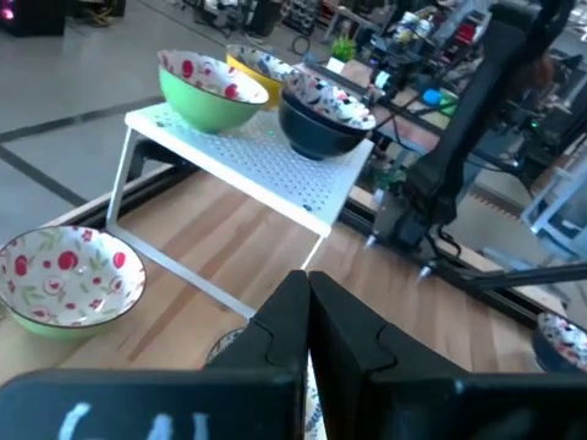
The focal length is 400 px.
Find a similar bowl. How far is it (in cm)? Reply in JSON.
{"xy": [215, 97], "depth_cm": 36.7}
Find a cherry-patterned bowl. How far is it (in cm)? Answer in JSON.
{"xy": [69, 273], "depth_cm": 38.3}
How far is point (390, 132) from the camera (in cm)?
164.3
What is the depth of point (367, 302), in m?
0.56
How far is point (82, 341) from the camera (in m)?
0.35
